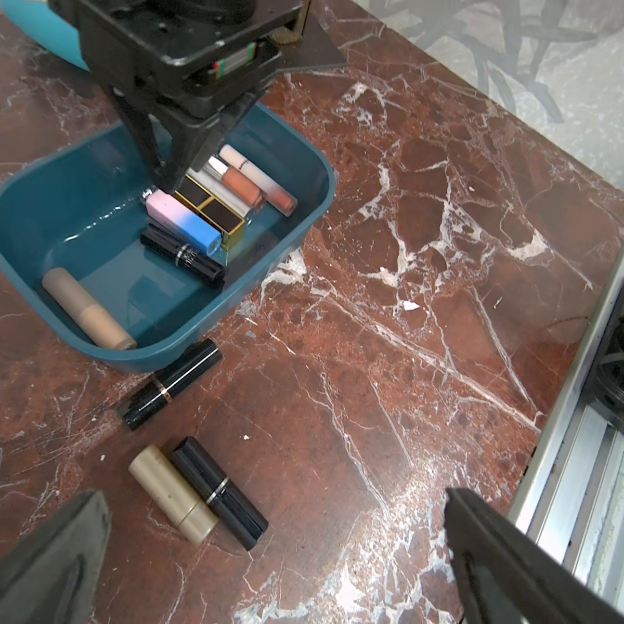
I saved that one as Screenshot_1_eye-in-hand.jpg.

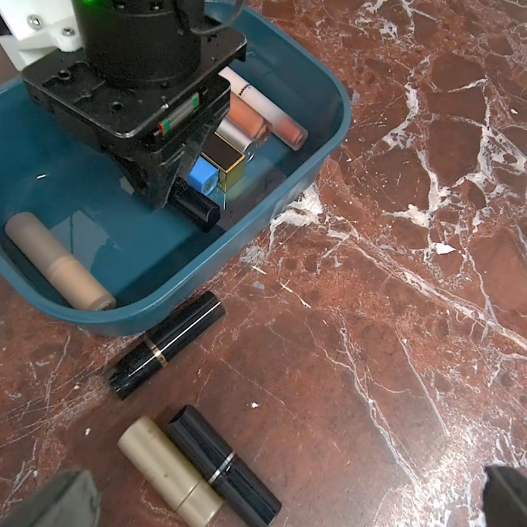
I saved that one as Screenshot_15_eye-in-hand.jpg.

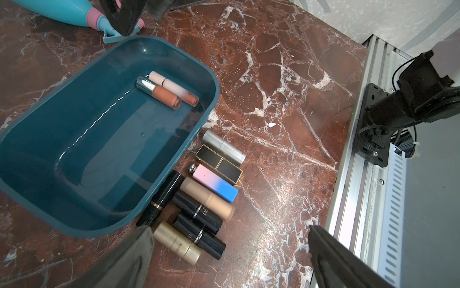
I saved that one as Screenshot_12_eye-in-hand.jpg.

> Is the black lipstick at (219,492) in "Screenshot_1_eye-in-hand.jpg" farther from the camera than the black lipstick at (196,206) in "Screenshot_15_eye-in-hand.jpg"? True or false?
false
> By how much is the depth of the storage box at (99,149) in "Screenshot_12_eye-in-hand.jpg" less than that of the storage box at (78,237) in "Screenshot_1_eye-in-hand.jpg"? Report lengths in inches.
2.5 inches
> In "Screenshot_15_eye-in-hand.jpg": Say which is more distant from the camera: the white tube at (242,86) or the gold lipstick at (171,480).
the white tube
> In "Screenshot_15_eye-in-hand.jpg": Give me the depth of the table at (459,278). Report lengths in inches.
12.8 inches
